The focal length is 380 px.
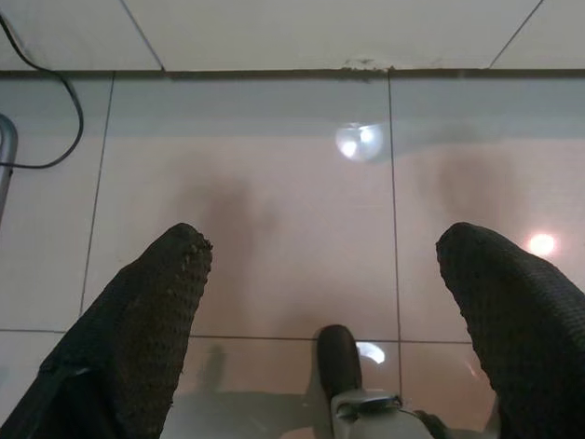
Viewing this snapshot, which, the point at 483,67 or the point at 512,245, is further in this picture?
the point at 483,67

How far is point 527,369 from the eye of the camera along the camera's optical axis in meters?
0.068

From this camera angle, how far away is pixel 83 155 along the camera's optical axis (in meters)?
0.725

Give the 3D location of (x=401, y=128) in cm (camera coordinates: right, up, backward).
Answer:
(20.1, 16.9, -69.5)

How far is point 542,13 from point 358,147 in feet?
1.064

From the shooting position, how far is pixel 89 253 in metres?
0.685

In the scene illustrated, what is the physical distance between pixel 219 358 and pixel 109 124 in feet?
1.600

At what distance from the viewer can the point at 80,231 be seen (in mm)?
697

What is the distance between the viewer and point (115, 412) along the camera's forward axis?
0.060 meters

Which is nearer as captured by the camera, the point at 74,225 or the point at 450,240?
the point at 450,240

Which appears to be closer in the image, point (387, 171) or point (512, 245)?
point (512, 245)

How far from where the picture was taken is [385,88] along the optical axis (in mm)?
720

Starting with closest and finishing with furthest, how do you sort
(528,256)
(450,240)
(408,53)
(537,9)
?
(528,256) < (450,240) < (537,9) < (408,53)

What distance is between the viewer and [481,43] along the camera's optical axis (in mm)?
572

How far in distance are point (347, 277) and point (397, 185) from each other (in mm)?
187

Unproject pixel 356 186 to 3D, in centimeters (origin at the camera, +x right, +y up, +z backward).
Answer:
(11.5, 5.8, -67.9)

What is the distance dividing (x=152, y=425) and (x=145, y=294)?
2.4 cm

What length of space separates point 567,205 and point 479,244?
72.3cm

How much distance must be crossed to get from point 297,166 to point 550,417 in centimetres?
64.5

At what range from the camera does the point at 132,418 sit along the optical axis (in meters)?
0.064

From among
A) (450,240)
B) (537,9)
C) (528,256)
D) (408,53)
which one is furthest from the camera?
(408,53)

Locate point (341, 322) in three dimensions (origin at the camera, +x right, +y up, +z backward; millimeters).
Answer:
(82, -172, -631)

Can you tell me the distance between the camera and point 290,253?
66.2 cm
